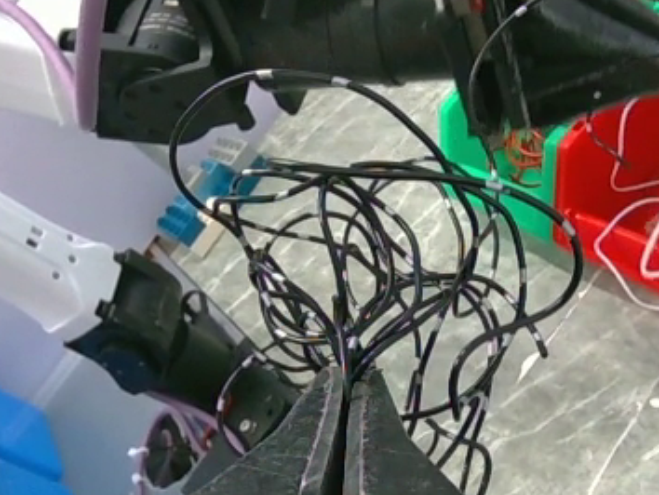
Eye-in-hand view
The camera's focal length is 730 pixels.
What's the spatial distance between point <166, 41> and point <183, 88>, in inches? approx 0.9 in
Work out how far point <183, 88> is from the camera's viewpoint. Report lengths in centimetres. Roughly 35.4 cm from the viewpoint.
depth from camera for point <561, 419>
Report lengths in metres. Roughly 0.418 m from the viewpoint.
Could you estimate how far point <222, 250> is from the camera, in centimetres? Approximately 78.8 cm.
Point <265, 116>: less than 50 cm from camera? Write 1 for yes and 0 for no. 0
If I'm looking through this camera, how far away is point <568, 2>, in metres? Approximately 0.302 m.
